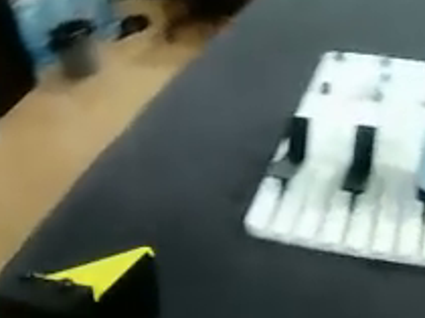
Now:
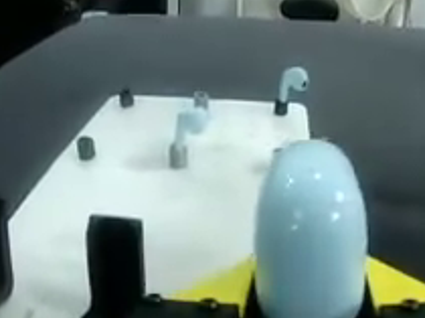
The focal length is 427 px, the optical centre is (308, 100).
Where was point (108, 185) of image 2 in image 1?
[341, 108]
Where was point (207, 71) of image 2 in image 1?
[384, 34]
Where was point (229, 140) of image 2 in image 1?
[406, 86]
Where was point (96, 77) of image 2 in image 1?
[314, 33]
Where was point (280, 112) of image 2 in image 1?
out of view
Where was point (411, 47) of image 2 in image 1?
out of view
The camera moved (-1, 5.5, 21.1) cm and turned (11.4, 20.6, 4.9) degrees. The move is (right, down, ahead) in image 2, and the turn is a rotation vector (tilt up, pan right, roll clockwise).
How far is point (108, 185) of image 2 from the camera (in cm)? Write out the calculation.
Match in image 1: (341, 108)
Lens distortion: too large to triangulate
Estimated depth ≈ 21.2 cm
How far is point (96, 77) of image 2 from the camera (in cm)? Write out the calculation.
Match in image 1: (314, 33)
Lens distortion: too large to triangulate
Estimated depth ≈ 37.4 cm
